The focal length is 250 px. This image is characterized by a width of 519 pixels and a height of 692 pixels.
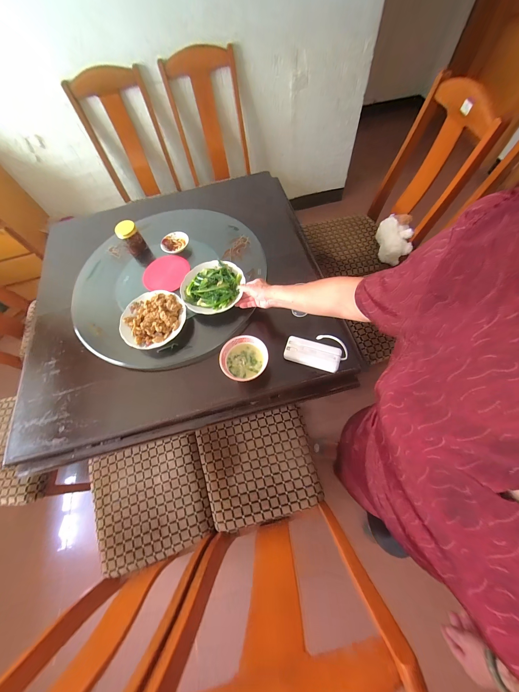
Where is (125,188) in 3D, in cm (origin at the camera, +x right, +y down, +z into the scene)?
(-110.9, -130.3, 202.8)

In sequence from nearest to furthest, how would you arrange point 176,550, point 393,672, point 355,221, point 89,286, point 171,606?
point 393,672 → point 171,606 → point 176,550 → point 89,286 → point 355,221

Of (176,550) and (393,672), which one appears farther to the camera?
(176,550)

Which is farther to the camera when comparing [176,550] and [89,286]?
[89,286]

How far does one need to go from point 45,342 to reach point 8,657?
5.980 feet

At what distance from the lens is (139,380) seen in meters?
0.848

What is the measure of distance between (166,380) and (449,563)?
2.775ft

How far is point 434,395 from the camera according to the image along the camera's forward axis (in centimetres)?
21.1

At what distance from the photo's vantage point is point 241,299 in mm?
756

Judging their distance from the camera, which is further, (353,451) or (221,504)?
(221,504)

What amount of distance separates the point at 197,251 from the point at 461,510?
1053 mm

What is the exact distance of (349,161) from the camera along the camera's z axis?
2.212 meters

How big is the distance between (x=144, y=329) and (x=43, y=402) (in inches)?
14.75

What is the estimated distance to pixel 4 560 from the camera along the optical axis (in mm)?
1587

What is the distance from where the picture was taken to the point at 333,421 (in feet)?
4.545

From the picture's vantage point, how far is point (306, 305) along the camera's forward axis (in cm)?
56.2

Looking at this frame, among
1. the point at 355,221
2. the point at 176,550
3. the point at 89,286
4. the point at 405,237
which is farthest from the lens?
the point at 355,221

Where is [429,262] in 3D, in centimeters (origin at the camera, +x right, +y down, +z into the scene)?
(16.2, -7.9, 23.4)

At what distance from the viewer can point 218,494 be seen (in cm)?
86.5

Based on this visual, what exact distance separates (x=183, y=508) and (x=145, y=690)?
51.6cm

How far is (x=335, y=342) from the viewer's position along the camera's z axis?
681 mm

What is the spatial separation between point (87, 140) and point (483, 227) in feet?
8.406

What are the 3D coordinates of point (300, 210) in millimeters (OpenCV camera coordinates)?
(422, -1399, 2522)
